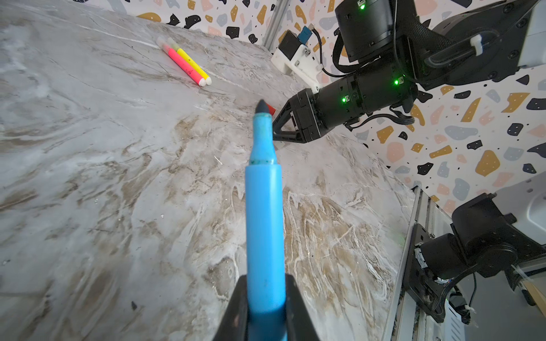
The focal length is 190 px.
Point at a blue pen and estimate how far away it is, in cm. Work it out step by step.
Location: (266, 284)
Endpoints: (246, 221), (282, 220)
Apparent span = √((282 - 246)² + (221 - 220)²) = 36 px
Physical span ≈ 1.3 cm
Depth = focal length · physical span / apparent span = 190 · 1.3 / 36 = 6.9 cm
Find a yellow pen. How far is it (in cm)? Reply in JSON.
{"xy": [171, 41], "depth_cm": 41.0}
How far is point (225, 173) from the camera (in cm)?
28.0
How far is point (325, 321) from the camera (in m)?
0.22
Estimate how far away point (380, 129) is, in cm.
62.8
